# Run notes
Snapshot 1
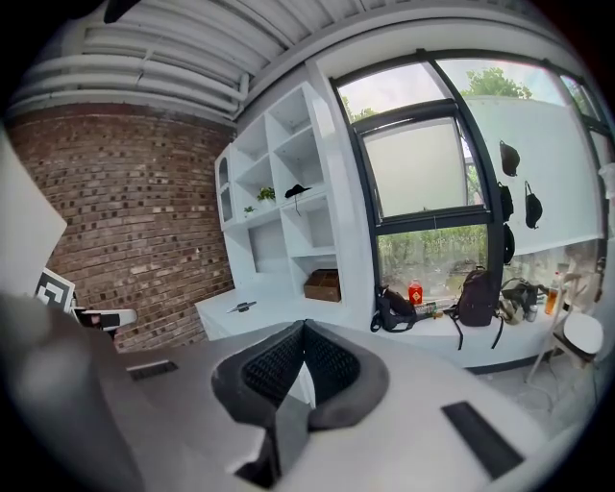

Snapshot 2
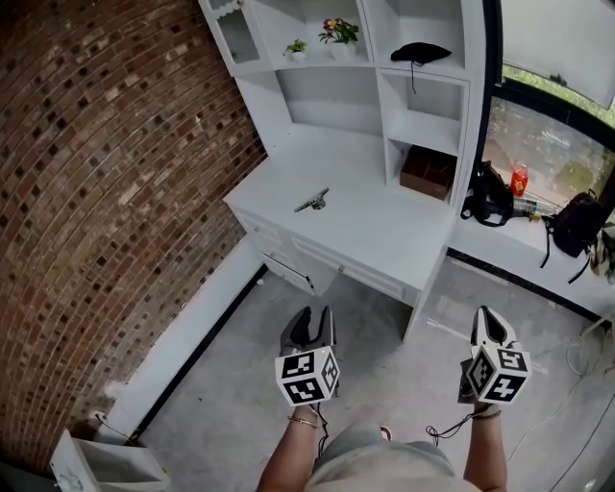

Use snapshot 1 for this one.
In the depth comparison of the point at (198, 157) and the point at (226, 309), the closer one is the point at (226, 309).
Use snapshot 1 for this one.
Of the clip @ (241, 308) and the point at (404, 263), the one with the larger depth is the point at (404, 263).
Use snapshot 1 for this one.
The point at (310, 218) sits 993 millimeters from the camera.
